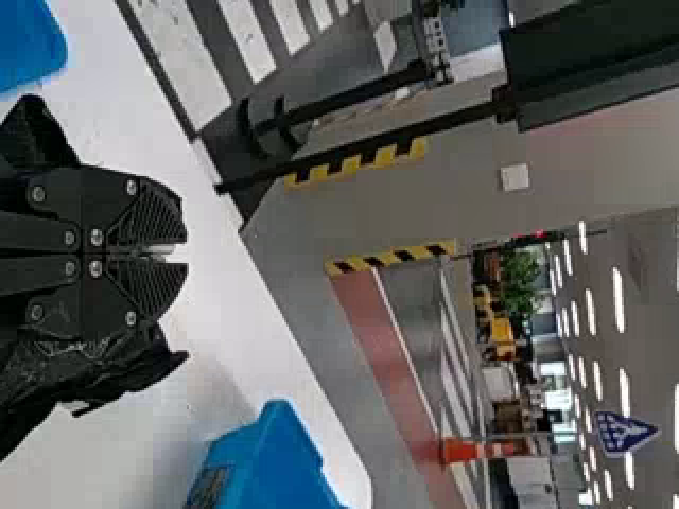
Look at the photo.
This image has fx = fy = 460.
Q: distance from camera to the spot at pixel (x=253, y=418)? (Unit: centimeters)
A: The spot at pixel (x=253, y=418) appears at a camera distance of 52.3 cm.
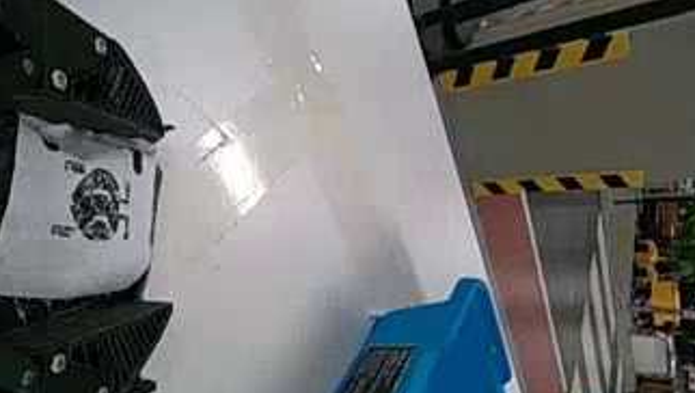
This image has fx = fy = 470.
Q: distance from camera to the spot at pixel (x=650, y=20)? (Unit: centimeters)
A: The spot at pixel (x=650, y=20) appears at a camera distance of 128.3 cm.
